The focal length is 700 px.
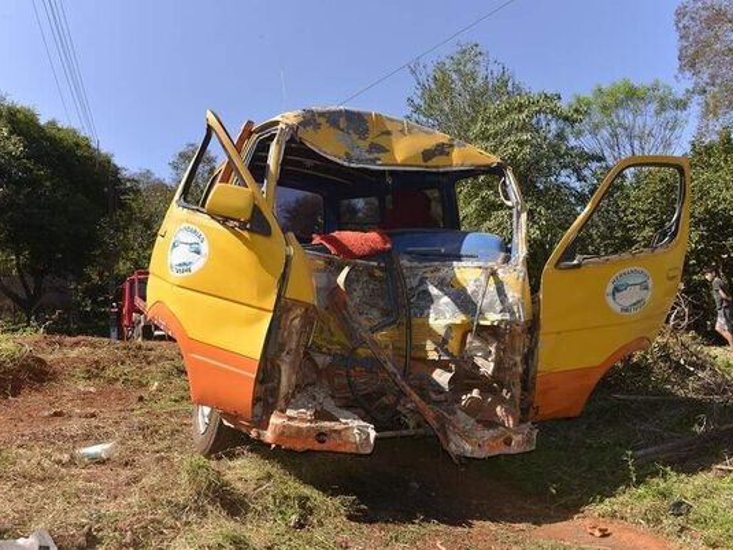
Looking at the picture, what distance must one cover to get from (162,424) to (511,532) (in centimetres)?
331

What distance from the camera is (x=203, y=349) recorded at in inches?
162

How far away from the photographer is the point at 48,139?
2555 cm

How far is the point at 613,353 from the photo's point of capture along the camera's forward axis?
456cm

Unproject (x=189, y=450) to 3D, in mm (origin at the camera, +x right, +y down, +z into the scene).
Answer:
(-1296, 1286, 5124)

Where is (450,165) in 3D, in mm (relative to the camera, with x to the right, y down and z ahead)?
(614, -805, 5111)

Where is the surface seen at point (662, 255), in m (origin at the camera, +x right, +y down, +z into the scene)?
(1.99, -0.13, 4.66)

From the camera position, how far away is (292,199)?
573cm

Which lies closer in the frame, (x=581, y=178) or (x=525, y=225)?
(x=525, y=225)

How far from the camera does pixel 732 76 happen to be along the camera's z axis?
918 inches

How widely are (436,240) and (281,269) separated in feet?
5.25

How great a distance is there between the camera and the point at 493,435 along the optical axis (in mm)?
4121

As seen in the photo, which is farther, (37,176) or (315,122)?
(37,176)

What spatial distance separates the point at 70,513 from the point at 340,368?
1.67 m

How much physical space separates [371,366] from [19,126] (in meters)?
24.3

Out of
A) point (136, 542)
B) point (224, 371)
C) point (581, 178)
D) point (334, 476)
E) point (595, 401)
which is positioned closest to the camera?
point (136, 542)

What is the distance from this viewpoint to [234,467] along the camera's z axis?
460 centimetres

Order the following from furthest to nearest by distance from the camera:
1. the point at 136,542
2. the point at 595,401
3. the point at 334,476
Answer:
the point at 595,401, the point at 334,476, the point at 136,542

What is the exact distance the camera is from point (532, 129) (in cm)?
1593

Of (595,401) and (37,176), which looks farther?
(37,176)

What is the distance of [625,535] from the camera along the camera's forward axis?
3893mm

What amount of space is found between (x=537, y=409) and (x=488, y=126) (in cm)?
1282

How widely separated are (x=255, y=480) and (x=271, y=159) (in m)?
1.99
